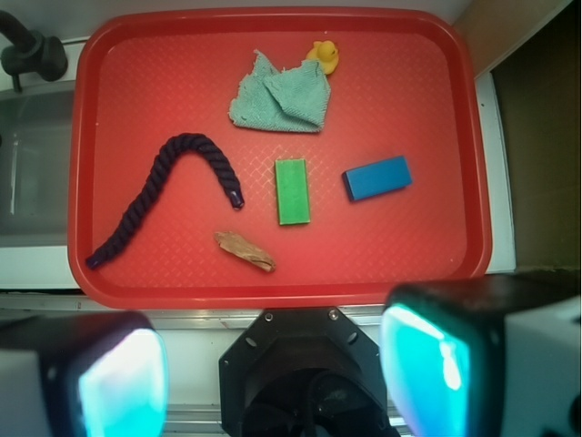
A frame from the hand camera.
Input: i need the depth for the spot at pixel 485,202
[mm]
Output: Close to 288 millimetres.
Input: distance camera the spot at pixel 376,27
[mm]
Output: 312 millimetres, roughly.
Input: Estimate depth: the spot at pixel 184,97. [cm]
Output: Depth: 30.7 centimetres.
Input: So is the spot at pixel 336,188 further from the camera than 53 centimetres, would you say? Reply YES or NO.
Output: NO.
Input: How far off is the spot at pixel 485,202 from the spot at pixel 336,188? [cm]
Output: About 15.0 centimetres, straight-line.
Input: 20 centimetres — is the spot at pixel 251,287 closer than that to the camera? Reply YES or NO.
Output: NO.
